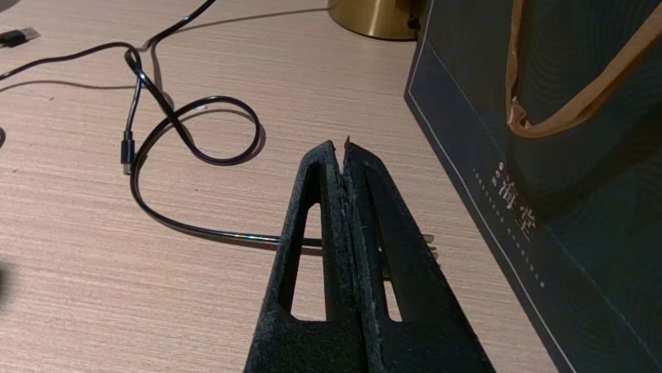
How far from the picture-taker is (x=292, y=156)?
37.7 centimetres

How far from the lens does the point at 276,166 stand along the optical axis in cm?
36.7

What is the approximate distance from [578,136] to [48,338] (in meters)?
0.28

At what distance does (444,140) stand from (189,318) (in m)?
0.22

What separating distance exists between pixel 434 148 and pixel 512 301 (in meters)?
0.13

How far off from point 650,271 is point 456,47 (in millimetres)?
189

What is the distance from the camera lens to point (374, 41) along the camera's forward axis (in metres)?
0.51

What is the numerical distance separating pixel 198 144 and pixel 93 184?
0.254ft

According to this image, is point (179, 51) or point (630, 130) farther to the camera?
point (179, 51)

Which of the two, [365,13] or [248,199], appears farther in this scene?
[365,13]

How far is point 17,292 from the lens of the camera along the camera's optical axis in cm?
26.9

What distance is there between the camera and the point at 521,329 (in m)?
0.30

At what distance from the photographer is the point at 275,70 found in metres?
0.46

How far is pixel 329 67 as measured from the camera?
467 mm

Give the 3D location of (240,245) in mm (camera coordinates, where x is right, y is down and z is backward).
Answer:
(-54, 35, -313)

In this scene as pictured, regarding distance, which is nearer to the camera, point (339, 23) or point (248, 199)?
point (248, 199)

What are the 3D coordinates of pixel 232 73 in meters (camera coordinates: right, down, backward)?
(-0.085, -0.097, -0.445)

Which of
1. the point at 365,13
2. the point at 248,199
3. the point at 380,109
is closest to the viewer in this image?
the point at 248,199

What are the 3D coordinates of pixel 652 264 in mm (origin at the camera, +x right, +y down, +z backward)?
(128, 31, -217)

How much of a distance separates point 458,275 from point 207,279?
14.9 centimetres

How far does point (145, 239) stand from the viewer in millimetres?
306

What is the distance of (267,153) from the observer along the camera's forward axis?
1.229 feet

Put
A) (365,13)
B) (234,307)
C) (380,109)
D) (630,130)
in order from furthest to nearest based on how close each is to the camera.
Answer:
(365,13) → (380,109) → (234,307) → (630,130)
